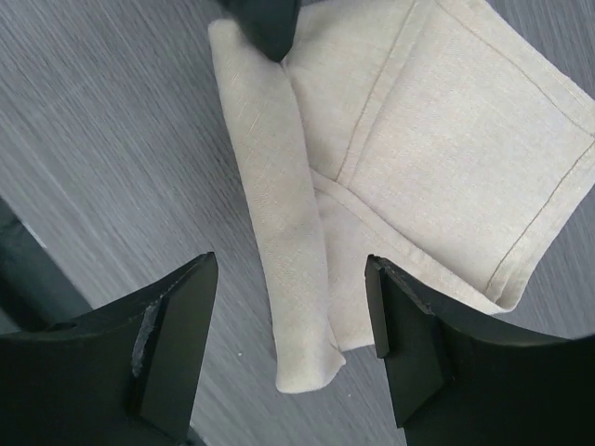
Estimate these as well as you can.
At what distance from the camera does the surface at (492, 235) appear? about 26.6 centimetres
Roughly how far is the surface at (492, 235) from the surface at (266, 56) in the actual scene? about 20.2 centimetres
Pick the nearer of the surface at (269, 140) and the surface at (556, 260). the surface at (269, 140)
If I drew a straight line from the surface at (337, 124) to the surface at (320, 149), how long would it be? about 1.9 centimetres
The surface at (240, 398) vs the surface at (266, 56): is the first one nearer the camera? no
